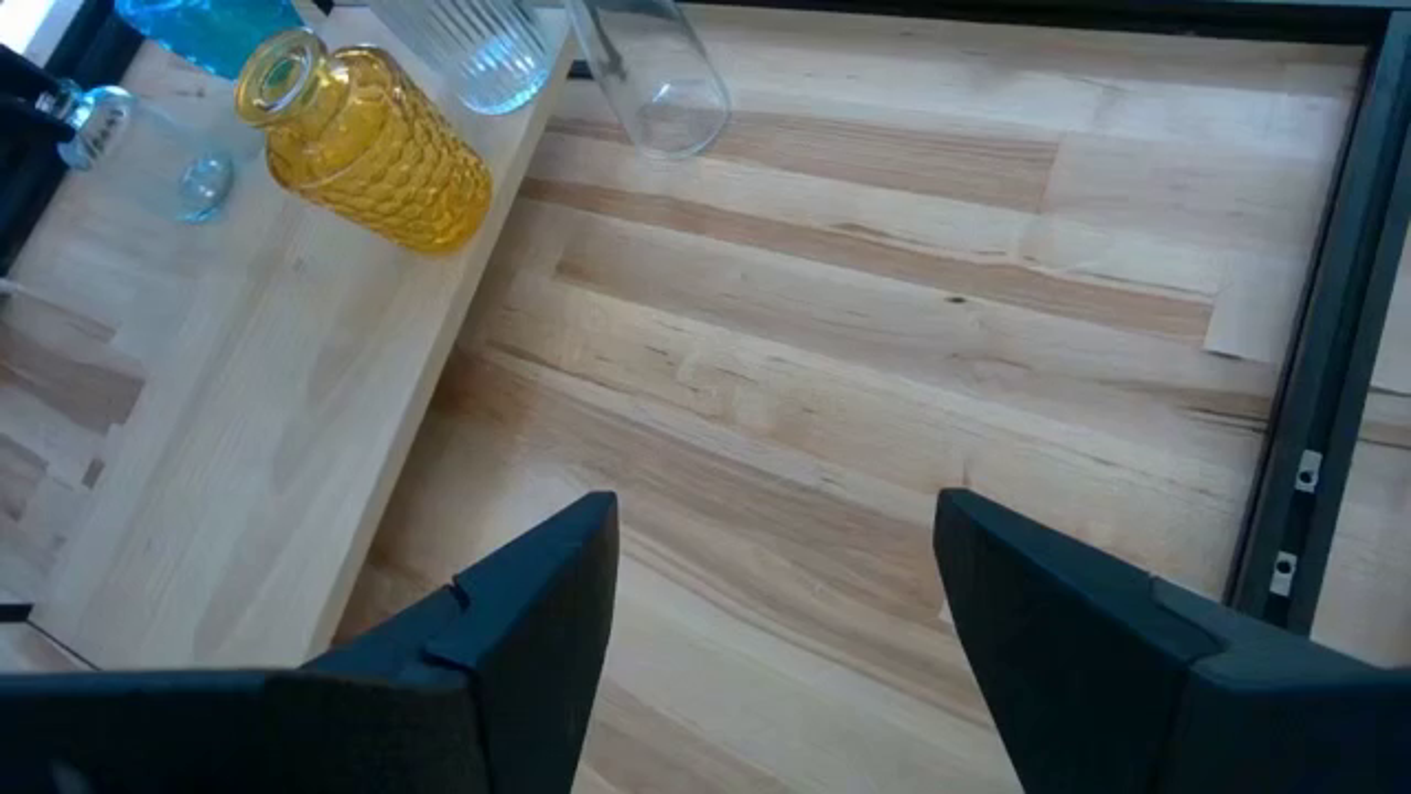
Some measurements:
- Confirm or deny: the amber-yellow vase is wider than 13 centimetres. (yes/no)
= no
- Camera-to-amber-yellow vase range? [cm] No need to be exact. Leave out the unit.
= 29
